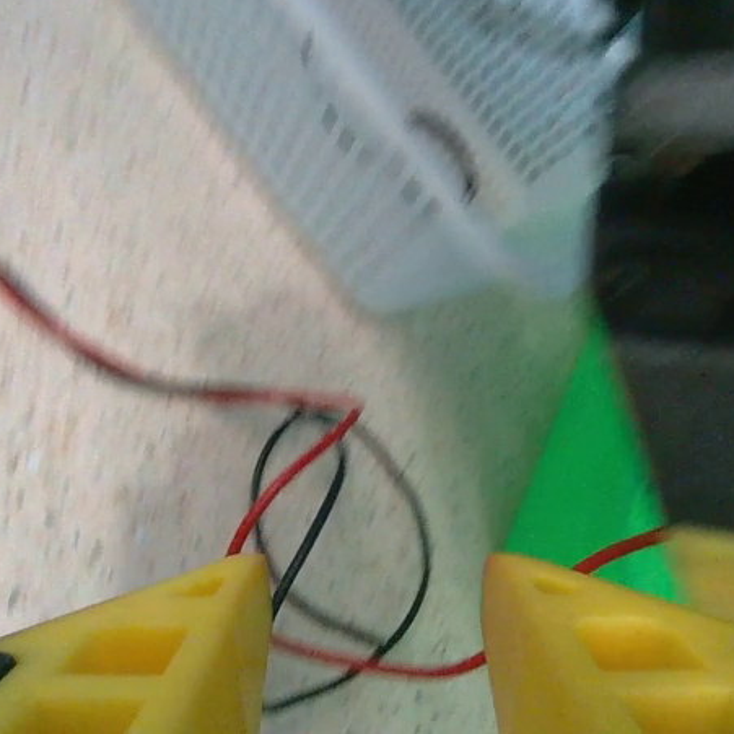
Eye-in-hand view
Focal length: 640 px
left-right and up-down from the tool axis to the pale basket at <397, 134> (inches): 0.3 right, 1.7 up
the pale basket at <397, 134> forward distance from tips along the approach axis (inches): 5.9
